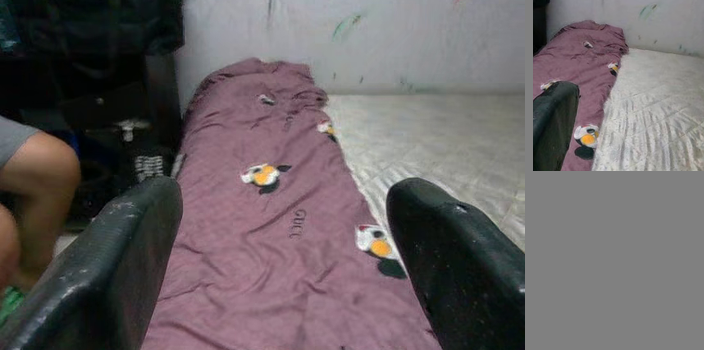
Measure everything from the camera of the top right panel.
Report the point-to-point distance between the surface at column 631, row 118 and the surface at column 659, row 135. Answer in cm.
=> 12 cm
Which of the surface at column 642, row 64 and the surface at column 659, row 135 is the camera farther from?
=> the surface at column 642, row 64
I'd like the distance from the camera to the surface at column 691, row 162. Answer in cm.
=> 60 cm
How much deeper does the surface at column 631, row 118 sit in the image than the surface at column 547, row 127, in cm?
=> 68 cm
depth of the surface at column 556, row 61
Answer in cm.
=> 104 cm
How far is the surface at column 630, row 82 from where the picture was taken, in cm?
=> 99 cm
